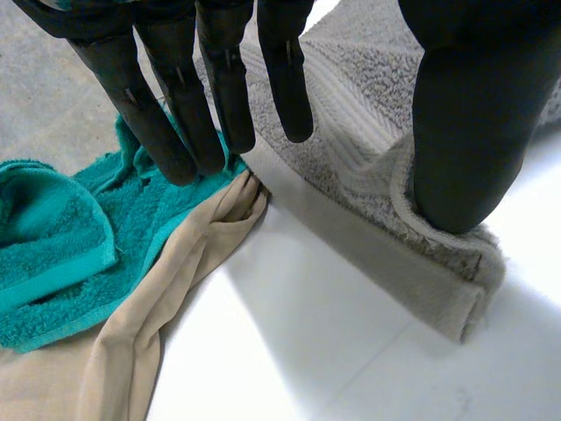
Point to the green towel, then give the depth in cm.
53,255, 21 cm
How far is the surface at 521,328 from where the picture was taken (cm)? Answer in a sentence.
From the lens, the surface at 521,328 is about 12 cm away.
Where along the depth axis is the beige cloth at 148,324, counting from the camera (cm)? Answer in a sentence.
The beige cloth at 148,324 has a depth from the camera of 17 cm.
